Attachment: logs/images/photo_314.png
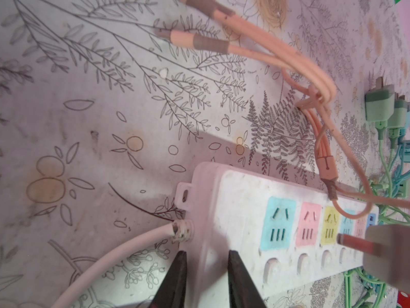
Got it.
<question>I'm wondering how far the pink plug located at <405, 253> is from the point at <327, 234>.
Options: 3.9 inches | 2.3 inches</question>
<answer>3.9 inches</answer>
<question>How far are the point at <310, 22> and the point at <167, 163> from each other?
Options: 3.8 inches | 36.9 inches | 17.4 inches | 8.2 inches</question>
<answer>8.2 inches</answer>
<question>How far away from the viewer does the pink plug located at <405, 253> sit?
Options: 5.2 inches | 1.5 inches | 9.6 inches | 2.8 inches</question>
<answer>2.8 inches</answer>
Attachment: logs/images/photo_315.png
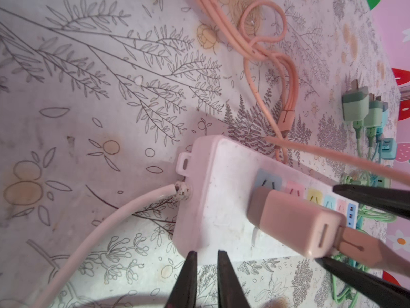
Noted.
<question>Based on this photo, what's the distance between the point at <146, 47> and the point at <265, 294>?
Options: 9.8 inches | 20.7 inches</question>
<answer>9.8 inches</answer>
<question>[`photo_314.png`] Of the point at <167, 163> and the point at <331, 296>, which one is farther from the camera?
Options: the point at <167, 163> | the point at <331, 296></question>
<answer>the point at <331, 296></answer>
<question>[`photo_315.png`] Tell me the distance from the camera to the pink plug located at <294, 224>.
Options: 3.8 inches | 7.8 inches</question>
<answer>3.8 inches</answer>
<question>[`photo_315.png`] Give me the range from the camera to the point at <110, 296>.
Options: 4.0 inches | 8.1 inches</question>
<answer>4.0 inches</answer>
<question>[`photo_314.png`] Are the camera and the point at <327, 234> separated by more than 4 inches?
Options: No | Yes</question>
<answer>Yes</answer>
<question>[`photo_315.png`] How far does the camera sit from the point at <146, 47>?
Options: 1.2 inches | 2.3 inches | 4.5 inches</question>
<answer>4.5 inches</answer>
